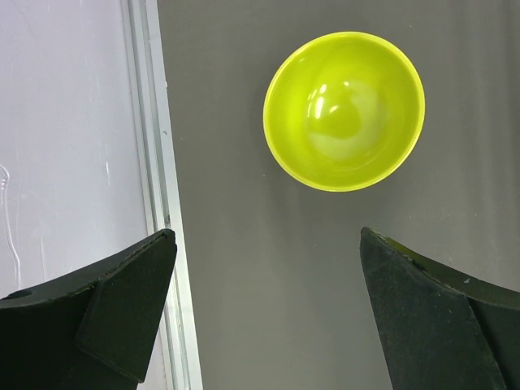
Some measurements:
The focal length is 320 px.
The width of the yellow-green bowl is 4.4 in.
